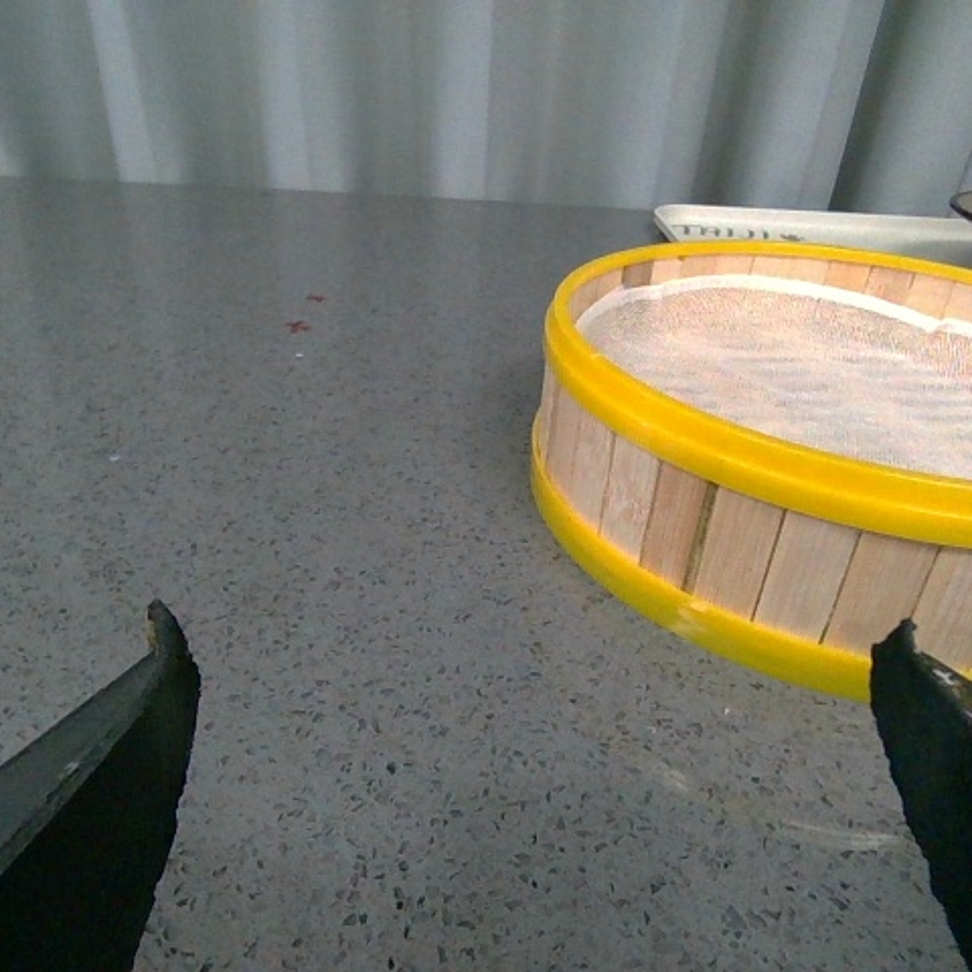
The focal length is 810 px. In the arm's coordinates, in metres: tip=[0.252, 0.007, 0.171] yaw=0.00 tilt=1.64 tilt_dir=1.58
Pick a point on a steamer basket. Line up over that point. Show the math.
Steamer basket: at (776, 551)
Where the gripper would land: below the picture
Error right in the picture ~ 0.074 m
Error up in the picture ~ 0.097 m
Picture right, in the arm's axes = (cos(yaw), sin(yaw)) = (cos(0.00), sin(0.00)) = (1.000, 0.000)
Picture up, in the arm's axes = (-sin(yaw), cos(yaw)) = (0.000, 1.000)
Move = error right * picture right + error up * picture up = 0.074 * (1.000, 0.000) + 0.097 * (0.000, 1.000) = (0.074, 0.097) m
New position = tip + move = (0.252, 0.007) + (0.074, 0.097) = (0.326, 0.104) m
Length of the move = sqrt(0.074**2 + 0.097**2) = 0.122 m
Lined up already (within 0.02 m)? 0.122 >= 0.02, so no
